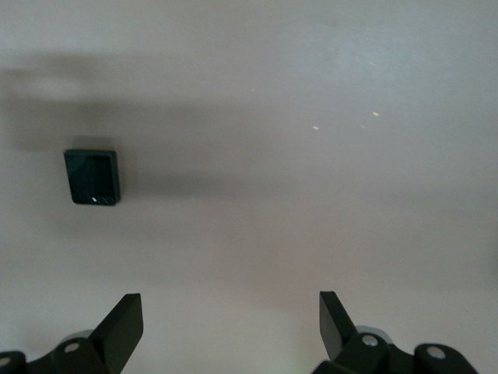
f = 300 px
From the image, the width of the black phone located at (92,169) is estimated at 7.3 cm.
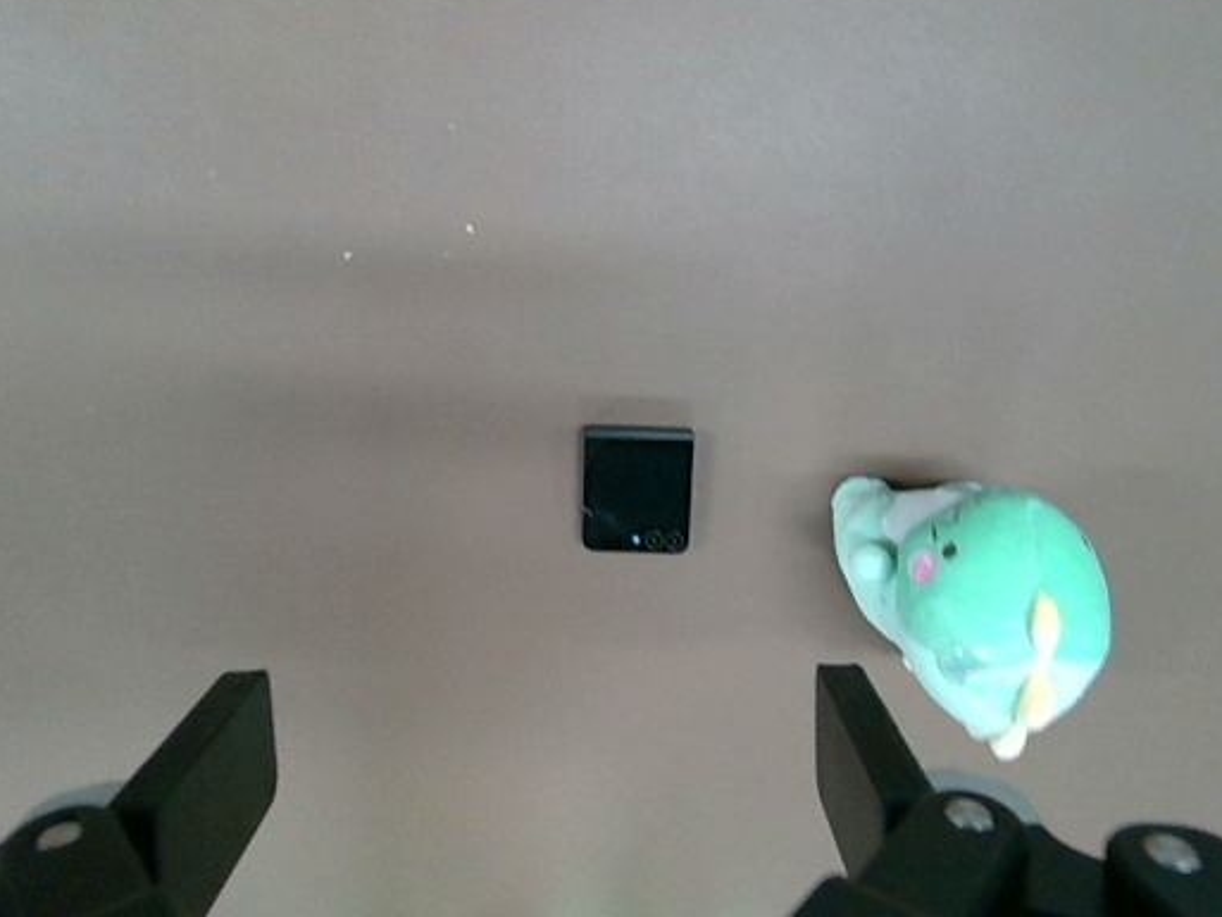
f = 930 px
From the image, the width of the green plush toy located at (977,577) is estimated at 14.6 cm.
